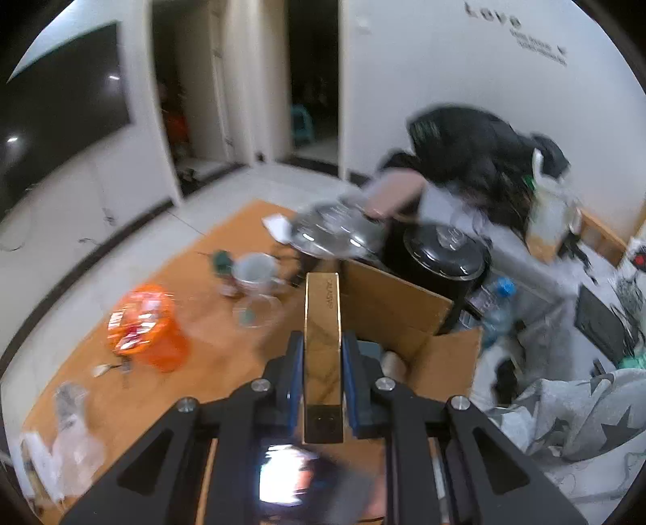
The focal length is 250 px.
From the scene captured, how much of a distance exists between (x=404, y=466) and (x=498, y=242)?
98.7 cm

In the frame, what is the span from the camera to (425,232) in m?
0.33

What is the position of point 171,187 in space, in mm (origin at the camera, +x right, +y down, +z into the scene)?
(-1214, -695, 1642)

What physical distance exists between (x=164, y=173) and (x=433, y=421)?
2.11 metres

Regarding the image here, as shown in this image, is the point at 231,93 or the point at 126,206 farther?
the point at 231,93

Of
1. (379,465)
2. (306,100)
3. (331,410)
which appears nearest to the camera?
(331,410)

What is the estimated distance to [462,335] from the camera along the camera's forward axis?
25.0 centimetres

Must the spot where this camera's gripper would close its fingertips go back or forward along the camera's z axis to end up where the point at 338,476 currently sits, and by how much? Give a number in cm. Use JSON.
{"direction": "forward", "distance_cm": 4.2}

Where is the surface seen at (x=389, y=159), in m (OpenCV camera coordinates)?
(0.379, -0.634, 1.243)

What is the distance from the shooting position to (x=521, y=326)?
0.81m

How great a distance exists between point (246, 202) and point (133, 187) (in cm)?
92.0

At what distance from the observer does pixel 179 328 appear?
1.213 ft

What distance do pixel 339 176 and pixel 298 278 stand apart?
174.3 centimetres

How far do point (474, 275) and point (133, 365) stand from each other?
607 millimetres

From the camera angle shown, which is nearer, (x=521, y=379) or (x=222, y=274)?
(x=222, y=274)

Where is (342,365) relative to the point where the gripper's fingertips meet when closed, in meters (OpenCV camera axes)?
(0.010, 0.008, -0.020)

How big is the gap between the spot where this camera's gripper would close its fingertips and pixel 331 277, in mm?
34

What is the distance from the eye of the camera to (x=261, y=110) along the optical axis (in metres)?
1.86

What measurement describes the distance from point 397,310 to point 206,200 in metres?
1.91

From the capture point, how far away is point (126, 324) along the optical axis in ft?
1.02

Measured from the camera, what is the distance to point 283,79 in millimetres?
1785

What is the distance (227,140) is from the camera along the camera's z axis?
216.9 centimetres

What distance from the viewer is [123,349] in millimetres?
278

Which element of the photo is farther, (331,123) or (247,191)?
(331,123)

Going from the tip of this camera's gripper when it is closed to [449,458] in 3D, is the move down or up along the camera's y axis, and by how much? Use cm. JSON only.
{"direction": "down", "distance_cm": 2.5}

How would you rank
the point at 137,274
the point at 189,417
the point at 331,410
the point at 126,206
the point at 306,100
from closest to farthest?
the point at 189,417 → the point at 331,410 → the point at 137,274 → the point at 126,206 → the point at 306,100

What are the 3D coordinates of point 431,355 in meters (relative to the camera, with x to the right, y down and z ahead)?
(0.137, 0.102, 0.275)
